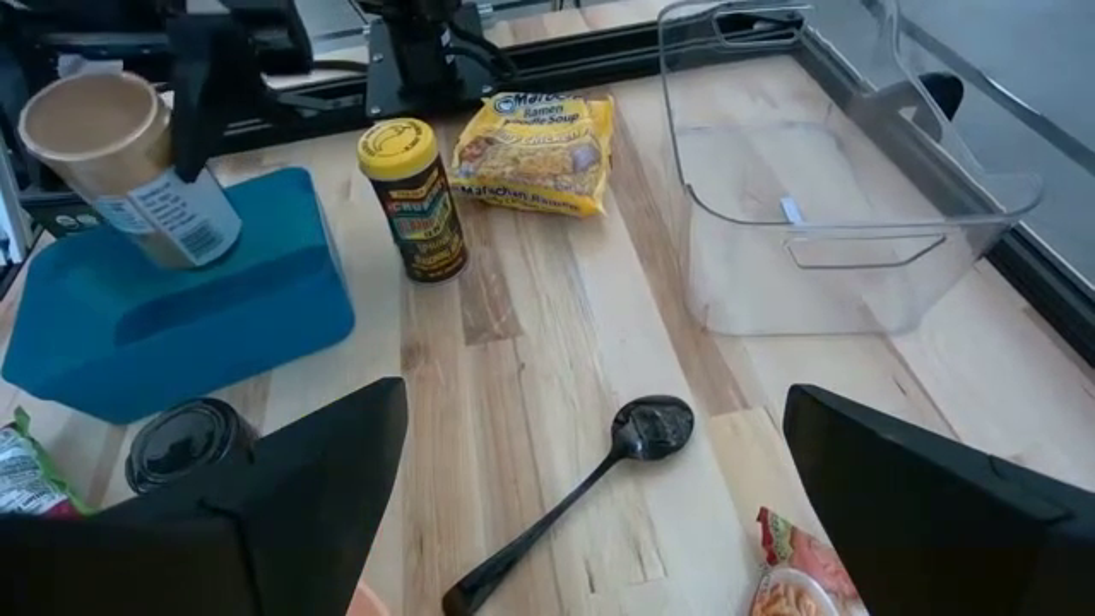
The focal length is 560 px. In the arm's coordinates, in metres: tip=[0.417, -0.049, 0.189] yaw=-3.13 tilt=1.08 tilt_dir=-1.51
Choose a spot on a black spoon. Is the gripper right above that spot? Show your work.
Black spoon: pixel (652, 425)
Spot straight below the gripper: below the image
Error right in the image ≈ 0.031 m
Error up in the image ≈ 0.102 m
Image right, in the arm's axes = (cos(yaw), sin(yaw)) = (cos(-3.13), sin(-3.13)) = (-1.000, -0.012)
Image up, in the arm's axes = (-sin(yaw), cos(yaw)) = (0.012, -1.000)
Move = error right × image right + error up × image up = 0.031 × (-1.000, -0.012) + 0.102 × (0.012, -1.000) = (-0.030, -0.102) m
New position = tip + move = (0.417, -0.049) + (-0.030, -0.102) = (0.387, -0.151) m
Distance to move = √((-0.030)² + (-0.102)²) = 0.106 m
Lined up (within 0.02 m)? 0.106 ≥ 0.02, so no
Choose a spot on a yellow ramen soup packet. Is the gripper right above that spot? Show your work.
Yellow ramen soup packet: pixel (531, 156)
Spot straight below the gripper: below the image
Error right in the image ≈ -0.037 m
Error up in the image ≈ 0.312 m
Image right, in the arm's axes = (cos(yaw), sin(yaw)) = (cos(-3.13), sin(-3.13)) = (-1.000, -0.012)
Image up, in the arm's axes = (-sin(yaw), cos(yaw)) = (0.012, -1.000)
Move = error right × image right + error up × image up = -0.037 × (-1.000, -0.012) + 0.312 × (0.012, -1.000) = (0.041, -0.312) m
New position = tip + move = (0.417, -0.049) + (0.041, -0.312) = (0.458, -0.361) m
Distance to move = √(0.041² + (-0.312)²) = 0.315 m
Lined up (within 0.02 m)? 0.315 ≥ 0.02, so no
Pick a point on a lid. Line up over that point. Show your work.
Lid: pixel (397, 144)
Spot straight below the gripper: below the image
Error right in the image ≈ -0.110 m
Error up in the image ≈ 0.241 m
Image right, in the arm's axes = (cos(yaw), sin(yaw)) = (cos(-3.13), sin(-3.13)) = (-1.000, -0.012)
Image up, in the arm's axes = (-sin(yaw), cos(yaw)) = (0.012, -1.000)
Move = error right × image right + error up × image up = -0.110 × (-1.000, -0.012) + 0.241 × (0.012, -1.000) = (0.113, -0.240) m
New position = tip + move = (0.417, -0.049) + (0.113, -0.240) = (0.530, -0.289) m
Distance to move = √(0.113² + (-0.240)²) = 0.265 m
Lined up before the move (within 0.02 m)? 0.265 ≥ 0.02, so no
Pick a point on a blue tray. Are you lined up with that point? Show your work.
Blue tray: pixel (236, 308)
Spot straight below the gripper: below the image
Error right in the image ≈ -0.206 m
Error up in the image ≈ 0.157 m
Image right, in the arm's axes = (cos(yaw), sin(yaw)) = (cos(-3.13), sin(-3.13)) = (-1.000, -0.012)
Image up, in the arm's axes = (-sin(yaw), cos(yaw)) = (0.012, -1.000)
Move = error right × image right + error up × image up = -0.206 × (-1.000, -0.012) + 0.157 × (0.012, -1.000) = (0.208, -0.155) m
New position = tip + move = (0.417, -0.049) + (0.208, -0.155) = (0.625, -0.204) m
Distance to move = √(0.208² + (-0.155)²) = 0.259 m
Lined up (within 0.02 m)? 0.259 ≥ 0.02, so no
